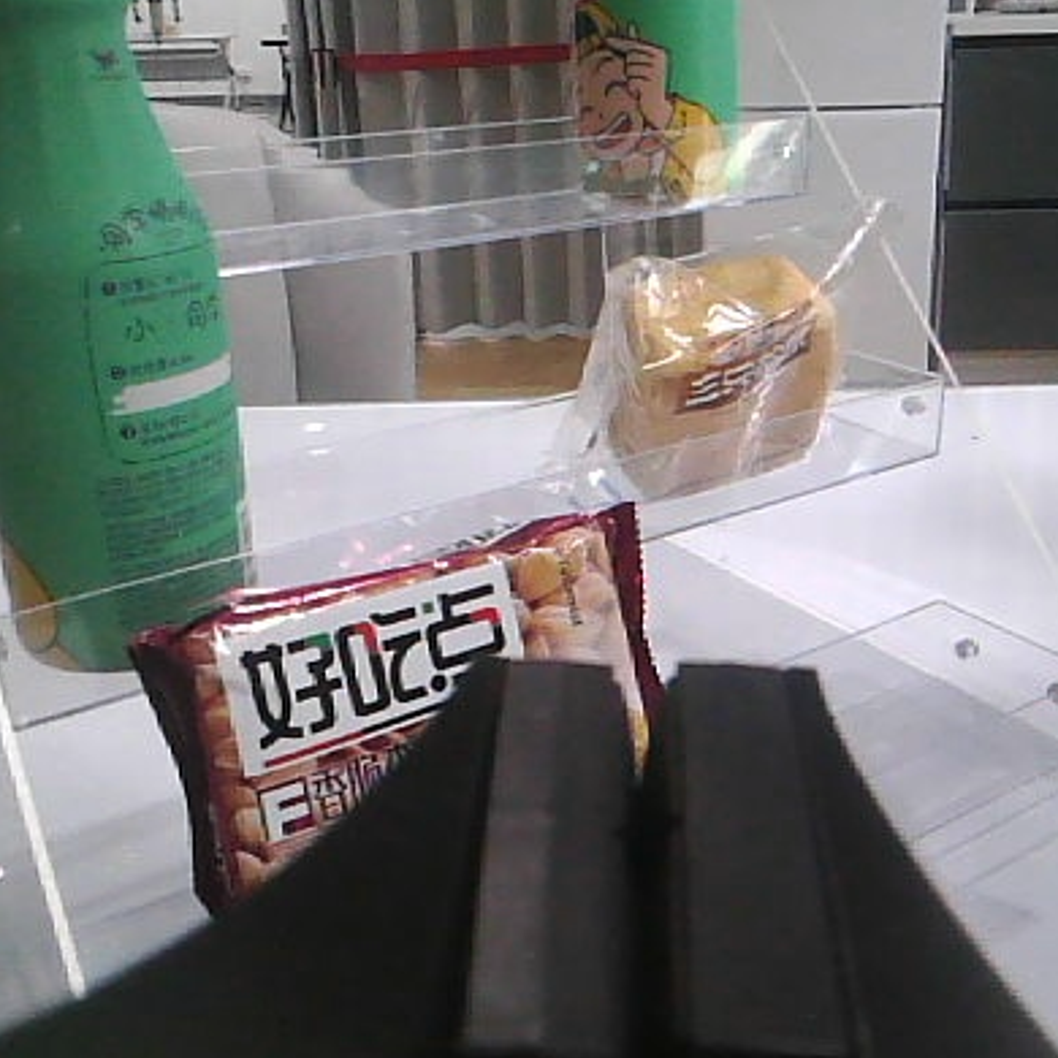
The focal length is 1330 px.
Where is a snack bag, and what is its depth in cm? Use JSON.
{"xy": [712, 367], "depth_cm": 41.9}
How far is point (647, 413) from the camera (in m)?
0.426
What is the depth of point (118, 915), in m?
0.415
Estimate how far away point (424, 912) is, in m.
0.078
